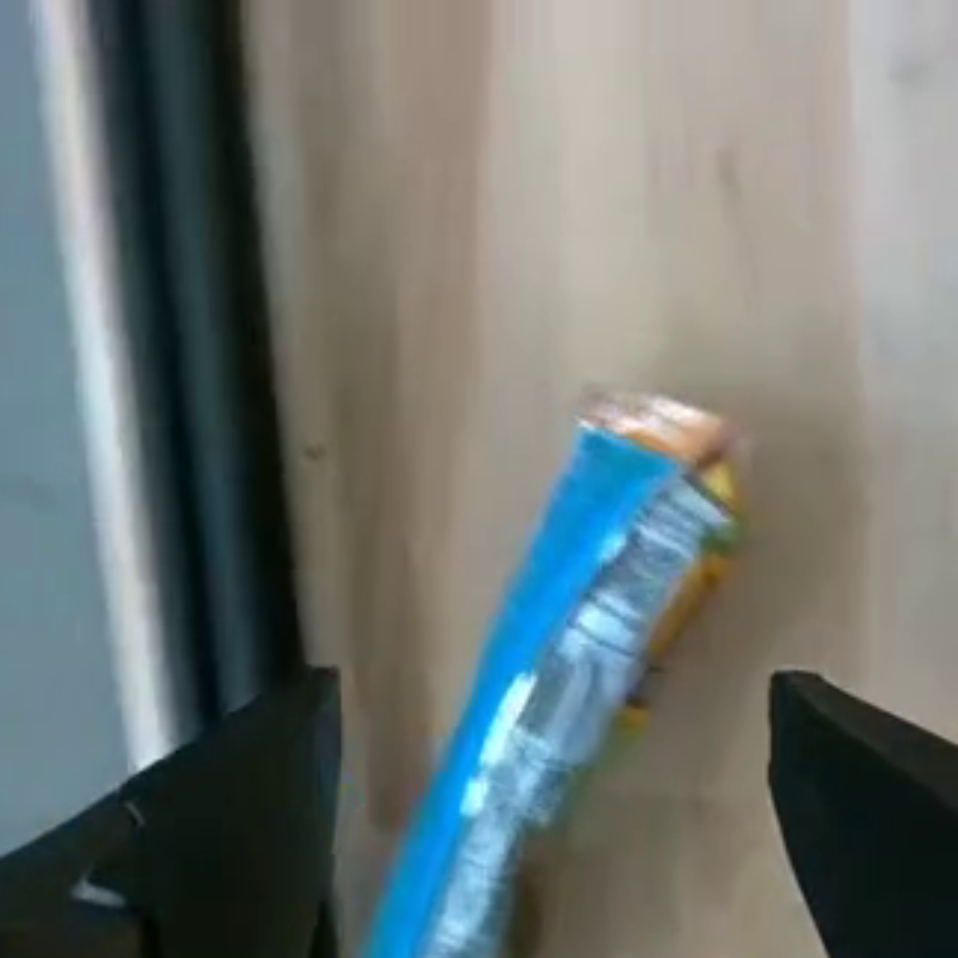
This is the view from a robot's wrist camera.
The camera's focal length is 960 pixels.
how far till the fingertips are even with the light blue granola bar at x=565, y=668 About 2.9 centimeters
